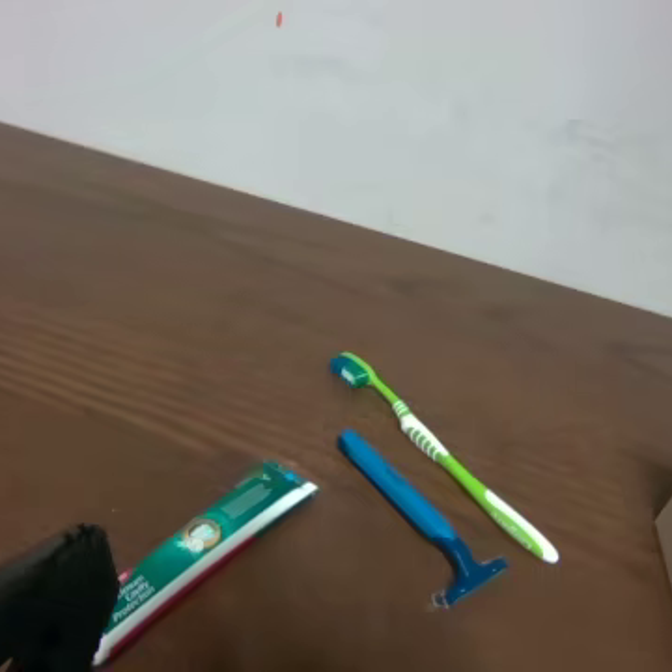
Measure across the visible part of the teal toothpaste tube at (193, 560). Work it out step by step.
Physical size ~ 2.0 cm
Opposite edges: (174, 536), (204, 574)
Size in the image = sqrt((204 - 174)**2 + (574 - 536)**2) = 48 px
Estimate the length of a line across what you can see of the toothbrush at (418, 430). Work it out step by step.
Physical size ~ 18.2 cm
Opposite edges: (338, 356), (557, 559)
Size in the image = sqrt((557 - 338)**2 + (559 - 356)**2) = 299 px
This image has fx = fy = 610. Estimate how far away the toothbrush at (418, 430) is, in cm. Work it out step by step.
Depth = focal length * physical size / size in the image = 610 * 18.2 / 299 = 37.1 cm
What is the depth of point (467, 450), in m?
0.37
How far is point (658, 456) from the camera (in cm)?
41.7
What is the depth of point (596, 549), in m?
0.33
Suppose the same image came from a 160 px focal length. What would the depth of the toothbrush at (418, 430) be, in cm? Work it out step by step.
Depth = focal length * physical size / size in the image = 160 * 18.2 / 299 = 9.7 cm
